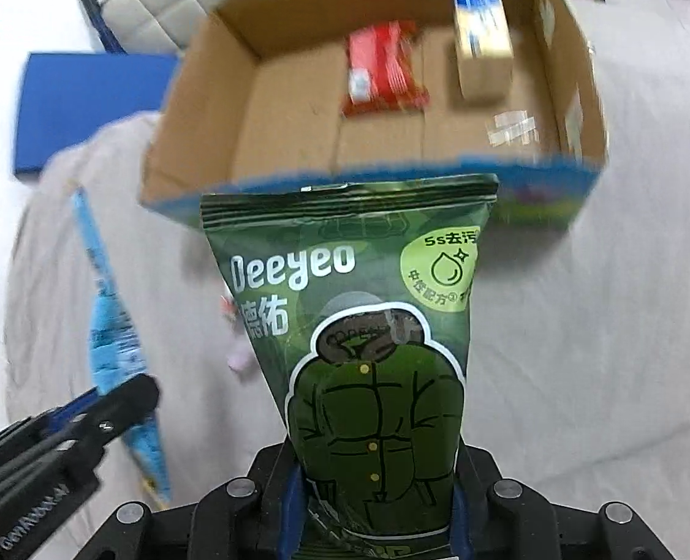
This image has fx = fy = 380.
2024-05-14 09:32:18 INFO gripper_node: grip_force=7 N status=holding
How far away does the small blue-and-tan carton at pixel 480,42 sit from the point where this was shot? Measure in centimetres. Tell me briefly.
Approximately 22.2 centimetres.

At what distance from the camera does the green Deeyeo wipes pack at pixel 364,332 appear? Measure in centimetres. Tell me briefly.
Close to 7.6 centimetres.

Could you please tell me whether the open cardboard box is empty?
No, the open cardboard box is not empty.

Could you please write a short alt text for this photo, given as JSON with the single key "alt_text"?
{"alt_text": "A robot gripper holds up a green Deeyeo packet in front of an open cardboard box on a pale cloth."}

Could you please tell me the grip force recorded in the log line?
The recorded grip force is 7 N.

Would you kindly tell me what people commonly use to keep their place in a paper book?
A bookmark

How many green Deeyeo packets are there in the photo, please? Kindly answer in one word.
One

